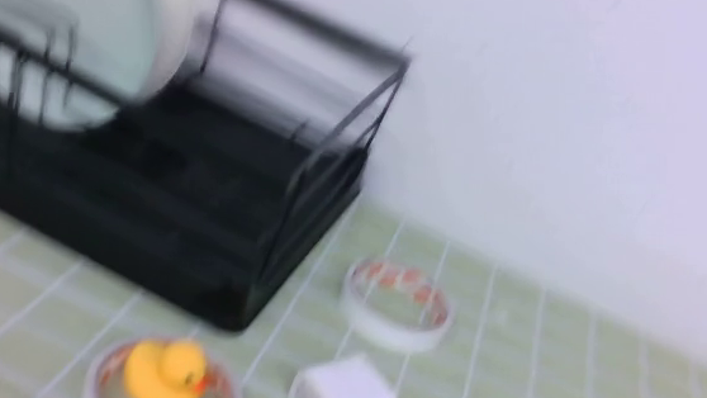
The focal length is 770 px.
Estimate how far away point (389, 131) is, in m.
0.67
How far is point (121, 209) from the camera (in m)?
0.52
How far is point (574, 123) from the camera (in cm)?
61.2
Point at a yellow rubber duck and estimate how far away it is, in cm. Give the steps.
Location: (165, 374)
Edges: (124, 378), (205, 378)
Apparent size = 205 - 124 = 81 px
True size: about 4.5 cm
Depth = focal length * true size / apparent size = 770 * 4.5 / 81 = 42.8 cm
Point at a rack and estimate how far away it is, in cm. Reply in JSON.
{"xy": [202, 194], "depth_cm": 56.8}
